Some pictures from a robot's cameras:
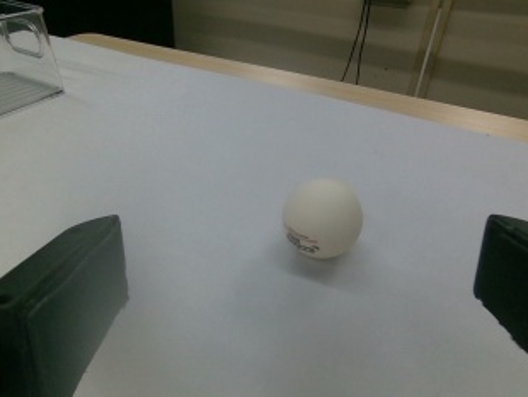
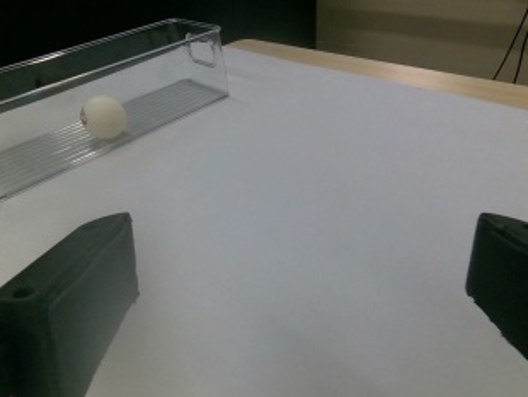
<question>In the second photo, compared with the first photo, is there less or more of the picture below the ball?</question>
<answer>more</answer>
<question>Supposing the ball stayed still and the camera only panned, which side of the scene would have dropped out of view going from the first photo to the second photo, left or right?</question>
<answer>left</answer>
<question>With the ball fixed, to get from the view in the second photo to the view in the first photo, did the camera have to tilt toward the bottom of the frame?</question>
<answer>no</answer>
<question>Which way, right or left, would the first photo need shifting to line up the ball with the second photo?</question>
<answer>left</answer>
